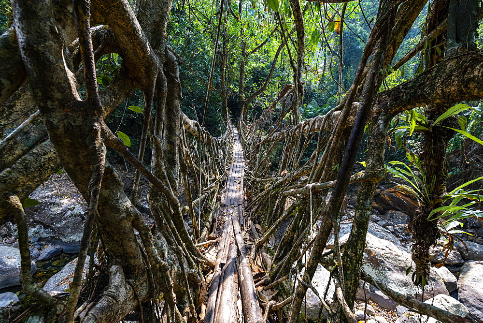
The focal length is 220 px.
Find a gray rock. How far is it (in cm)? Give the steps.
Position in the image: (395, 269)
Opposite edges: (365, 248), (448, 295)
Span in the image = √((448 - 365)² + (295 - 248)²) = 95 px
Actual span ≈ 169.3 cm
Distance from the camera = focal length · actual span / span in the image = 220 · 169.3 / 95 = 392.1 cm
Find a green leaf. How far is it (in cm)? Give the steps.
Position in the image: (452, 112)
Opposite edges: (433, 124), (467, 104)
Span in the image = √((467 - 433)² + (124 - 104)²) = 39 px
Actual span ≈ 20.1 cm
Distance from the camera = focal length · actual span / span in the image = 220 · 20.1 / 39 = 113.4 cm
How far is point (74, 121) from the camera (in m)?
0.898
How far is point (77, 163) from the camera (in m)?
0.962
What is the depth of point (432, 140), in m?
1.345
